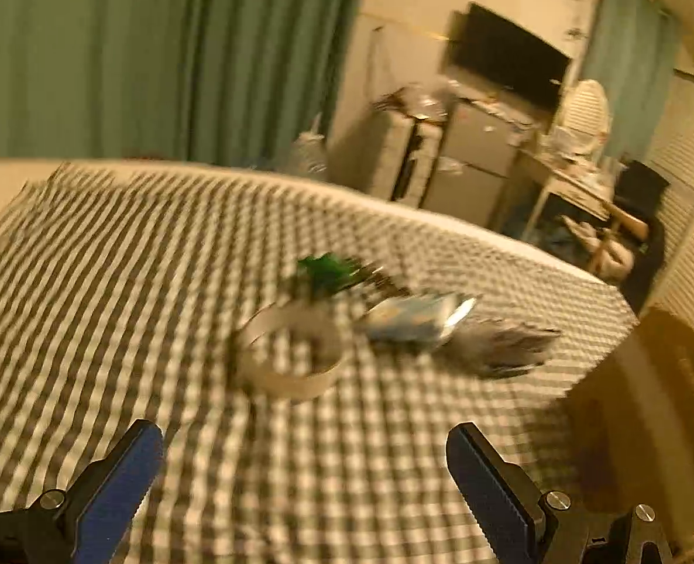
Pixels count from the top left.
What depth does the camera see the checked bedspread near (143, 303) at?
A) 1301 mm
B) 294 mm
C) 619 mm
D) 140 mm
B) 294 mm

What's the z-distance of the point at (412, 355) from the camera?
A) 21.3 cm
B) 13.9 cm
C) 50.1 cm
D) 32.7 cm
D) 32.7 cm

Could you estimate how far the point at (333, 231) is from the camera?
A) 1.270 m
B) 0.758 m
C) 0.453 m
C) 0.453 m

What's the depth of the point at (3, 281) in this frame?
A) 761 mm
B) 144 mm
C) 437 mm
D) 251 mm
D) 251 mm

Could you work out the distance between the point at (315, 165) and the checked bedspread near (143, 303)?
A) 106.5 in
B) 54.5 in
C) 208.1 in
B) 54.5 in

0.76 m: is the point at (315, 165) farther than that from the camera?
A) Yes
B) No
A) Yes

